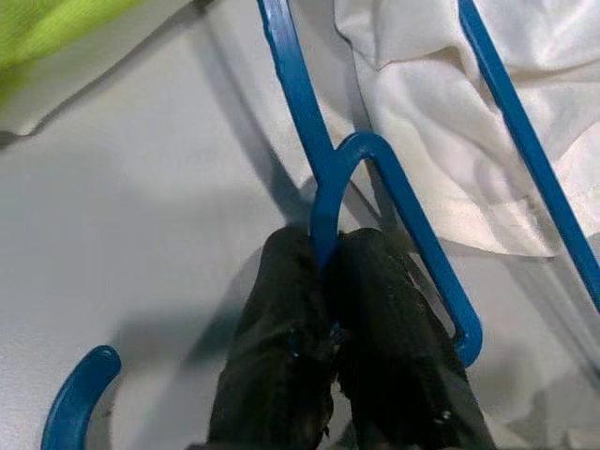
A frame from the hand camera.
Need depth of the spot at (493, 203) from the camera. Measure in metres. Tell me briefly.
The distance from the camera to the spot at (493, 203) is 0.142 meters.
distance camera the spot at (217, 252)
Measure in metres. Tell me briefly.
The spot at (217, 252) is at a depth of 0.100 meters.
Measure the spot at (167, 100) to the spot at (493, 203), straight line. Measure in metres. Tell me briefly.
The estimated distance from the spot at (493, 203) to the spot at (167, 100) is 0.120 meters.
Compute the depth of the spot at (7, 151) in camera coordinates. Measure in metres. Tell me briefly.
The range from the camera to the spot at (7, 151) is 0.087 meters.
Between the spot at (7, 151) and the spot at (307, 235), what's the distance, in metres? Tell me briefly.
The estimated distance from the spot at (307, 235) to the spot at (7, 151) is 0.074 meters.
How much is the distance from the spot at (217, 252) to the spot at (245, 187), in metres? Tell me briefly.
Going straight from the spot at (217, 252) to the spot at (245, 187) covers 0.020 meters.
